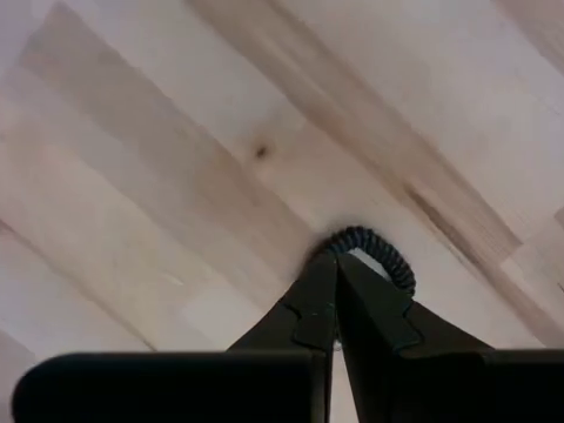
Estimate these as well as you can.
Looking at this photo, what's the depth of the surface at (230, 259)? Use a full sentence.
From the viewpoint of this photo, the surface at (230, 259) is 0.169 m away.
Give me the range from the camera to the surface at (330, 34). Use a full sentence.
In camera coordinates, the surface at (330, 34) has a depth of 0.143 m.
i need the depth for the surface at (243, 222)
Use a full sentence.
The surface at (243, 222) has a depth from the camera of 0.164 m.
What's the camera's distance to the surface at (319, 148)? Use a full sentence.
From the look of it, the surface at (319, 148) is 0.154 m from the camera.
How far does the camera sit from the surface at (119, 286)? Use a full sentence.
The distance between the lens and the surface at (119, 286) is 0.175 m.
Tell me how far into the scene the surface at (18, 276) sits, measured from the camera. Use a full sentence.
The camera's distance to the surface at (18, 276) comes out to 0.177 m.
Estimate, in the real 3D scene, the distance from the surface at (119, 286) to the surface at (362, 248). Use a full sentence.
In the real scene, the surface at (119, 286) and the surface at (362, 248) are separated by 0.109 m, point to point.
